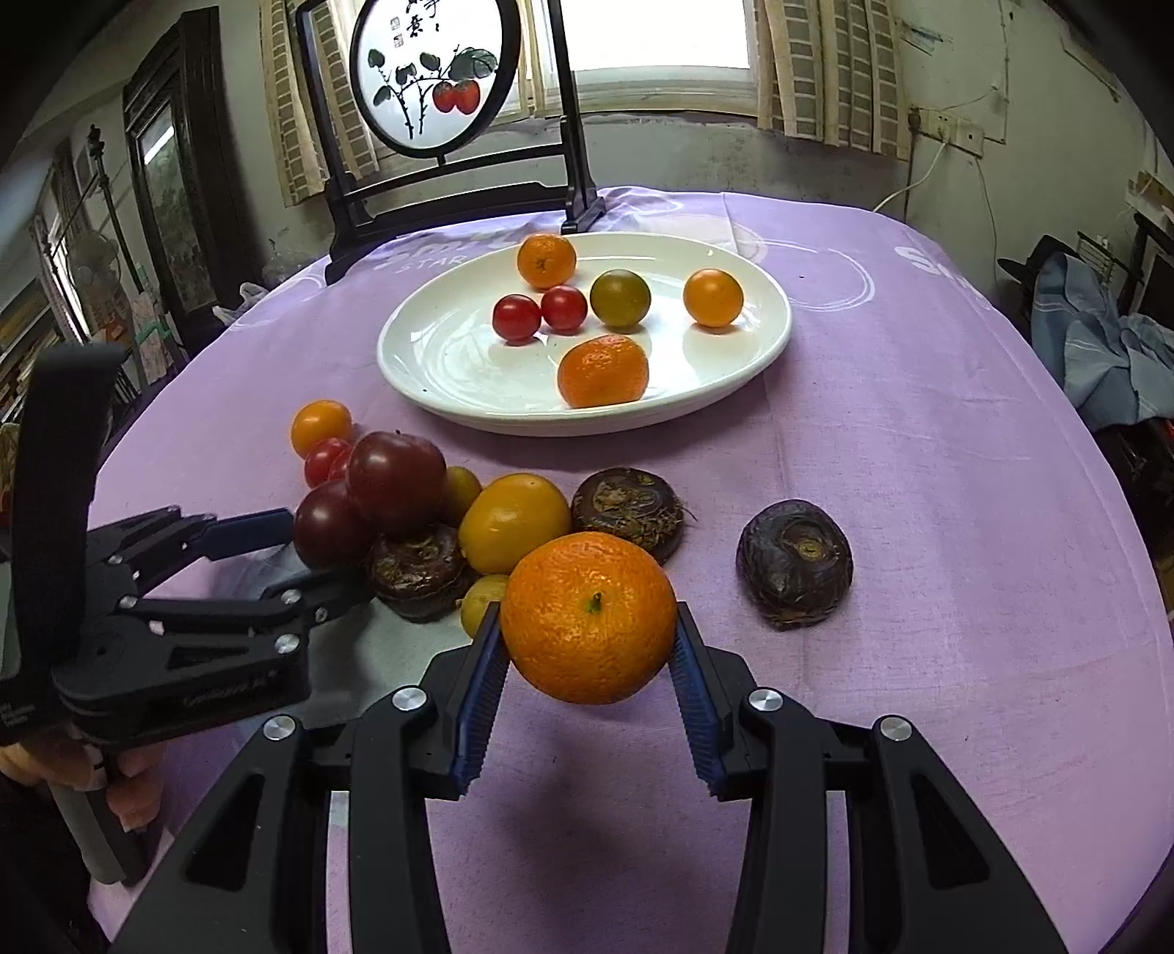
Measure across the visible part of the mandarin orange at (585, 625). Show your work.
Actual span ≈ 4.2 cm
Endpoints: (563, 701), (613, 535)
Apparent span = sqrt((613 - 563)^2 + (701 - 535)^2) = 173 px
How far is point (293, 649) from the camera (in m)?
0.101
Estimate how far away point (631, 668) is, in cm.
9.7
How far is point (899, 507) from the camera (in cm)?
16.4
